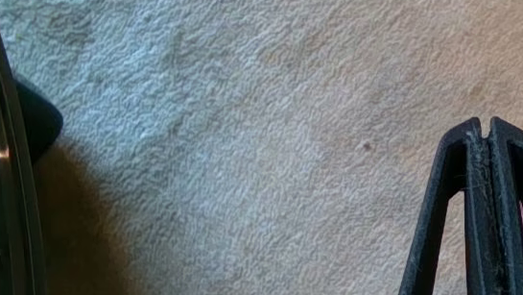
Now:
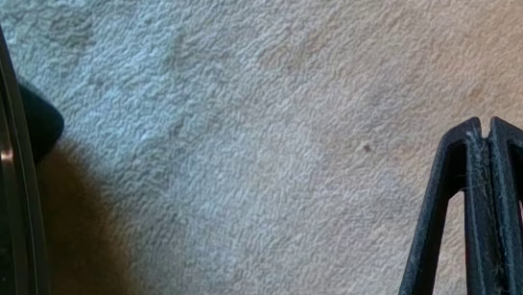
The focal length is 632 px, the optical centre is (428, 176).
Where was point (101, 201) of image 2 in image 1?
[100, 199]
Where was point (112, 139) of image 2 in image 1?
[111, 137]
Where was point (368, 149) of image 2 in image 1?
[368, 147]
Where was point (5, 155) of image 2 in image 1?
[1, 153]
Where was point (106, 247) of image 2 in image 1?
[105, 245]
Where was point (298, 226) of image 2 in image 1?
[298, 224]
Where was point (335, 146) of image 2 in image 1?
[335, 144]
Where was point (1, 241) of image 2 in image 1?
out of view
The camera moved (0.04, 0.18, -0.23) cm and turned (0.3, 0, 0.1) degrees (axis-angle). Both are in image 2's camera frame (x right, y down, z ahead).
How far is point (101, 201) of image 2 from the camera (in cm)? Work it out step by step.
In image 1: (100, 199)
Lens distortion: small
Corrected for the turn = (100, 199) rotated by (-0.3, 0, -0.1) degrees = (100, 203)
Parallax in y = 203 - 201 = 2 px, too small to triangulate
Estimated depth ≈ 66.8 cm
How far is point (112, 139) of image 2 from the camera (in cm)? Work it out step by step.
In image 1: (111, 137)
Lens distortion: small
Corrected for the turn = (111, 137) rotated by (-0.3, 0, -0.1) degrees = (111, 141)
Parallax in y = 141 - 139 = 2 px, too small to triangulate
Estimated depth ≈ 67.6 cm
